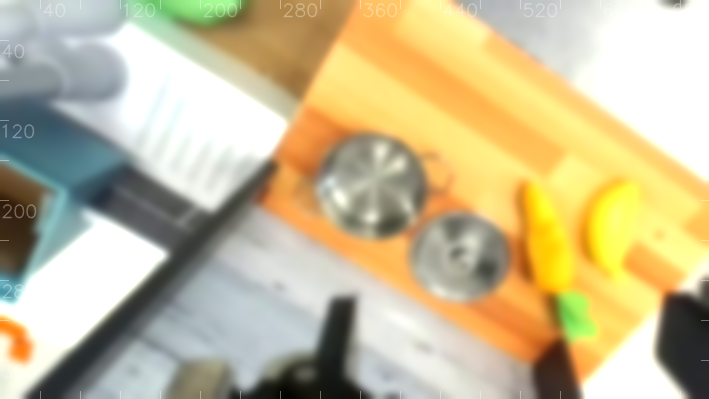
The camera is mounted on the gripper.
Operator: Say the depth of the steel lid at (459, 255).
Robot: Depth: 541 millimetres.
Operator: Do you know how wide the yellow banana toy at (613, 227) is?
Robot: It's about 38 millimetres across.
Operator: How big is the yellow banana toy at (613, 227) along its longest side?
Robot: Somewhere around 85 millimetres.
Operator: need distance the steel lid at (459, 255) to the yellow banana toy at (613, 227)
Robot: Around 143 millimetres.
